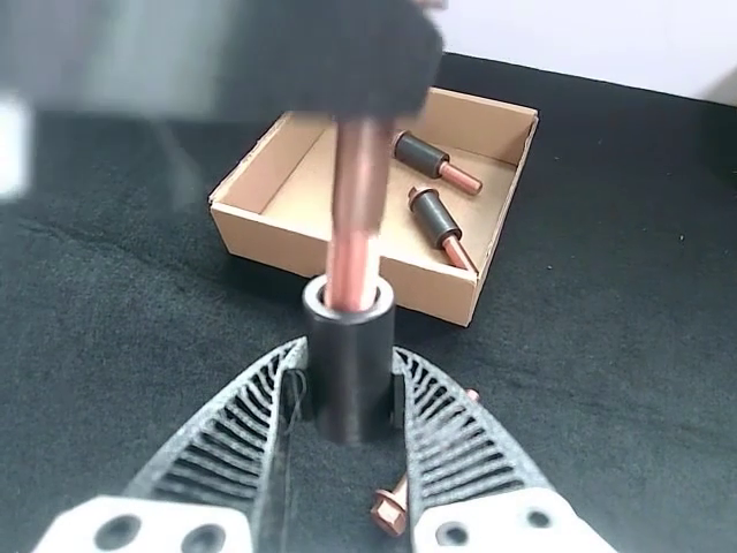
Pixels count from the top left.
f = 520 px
In this photo, of the spot at pixel column 537, row 357 and the spot at pixel column 128, row 533, the one closer to the camera is the spot at pixel column 128, row 533.
Out of the spot at pixel column 358, row 278 and the spot at pixel column 625, row 176, closest to the camera is the spot at pixel column 358, row 278.
From the lens, the spot at pixel column 496, row 383 is about 27.1 centimetres away.
The distance from the camera to the spot at pixel column 650, row 137 is 38.9 centimetres.
The actual distance between the spot at pixel column 274, row 254 and the spot at pixel column 128, row 533 is close to 23.9 centimetres.
The distance between the camera and the spot at pixel column 274, row 254 comes out to 30.6 centimetres.
